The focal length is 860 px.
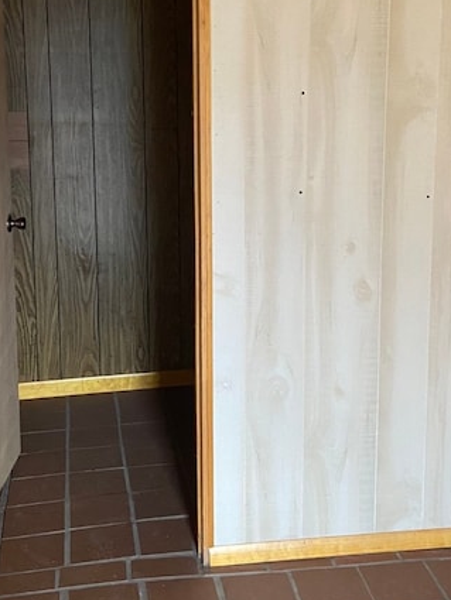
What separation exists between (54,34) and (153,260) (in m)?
1.05

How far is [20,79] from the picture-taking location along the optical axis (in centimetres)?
344

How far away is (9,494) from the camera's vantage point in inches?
118

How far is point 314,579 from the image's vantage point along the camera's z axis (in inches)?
101

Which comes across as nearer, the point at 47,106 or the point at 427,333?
the point at 427,333

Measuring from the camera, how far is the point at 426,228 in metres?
2.44

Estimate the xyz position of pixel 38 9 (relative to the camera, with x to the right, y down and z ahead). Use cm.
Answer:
(-76, -119, 338)

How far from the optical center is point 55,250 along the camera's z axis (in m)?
3.67

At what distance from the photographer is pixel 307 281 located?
244 centimetres

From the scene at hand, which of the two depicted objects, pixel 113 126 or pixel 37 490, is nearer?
pixel 37 490

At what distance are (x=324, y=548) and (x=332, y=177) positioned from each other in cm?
112

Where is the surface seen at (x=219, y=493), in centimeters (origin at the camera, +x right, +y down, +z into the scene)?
(-2, 56, 257)

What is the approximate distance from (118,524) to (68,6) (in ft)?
6.64

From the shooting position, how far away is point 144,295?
3795mm

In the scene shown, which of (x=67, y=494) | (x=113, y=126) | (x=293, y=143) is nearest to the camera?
(x=293, y=143)

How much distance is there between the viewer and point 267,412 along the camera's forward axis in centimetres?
253

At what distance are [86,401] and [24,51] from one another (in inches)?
59.4

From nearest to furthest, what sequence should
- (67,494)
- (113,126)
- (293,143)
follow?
(293,143)
(67,494)
(113,126)

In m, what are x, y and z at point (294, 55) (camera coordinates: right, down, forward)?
(0.19, -0.66, 2.26)

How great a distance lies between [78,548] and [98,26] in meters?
2.03

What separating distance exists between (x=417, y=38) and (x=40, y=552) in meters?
1.87

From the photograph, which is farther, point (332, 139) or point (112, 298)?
point (112, 298)

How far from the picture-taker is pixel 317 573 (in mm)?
2584
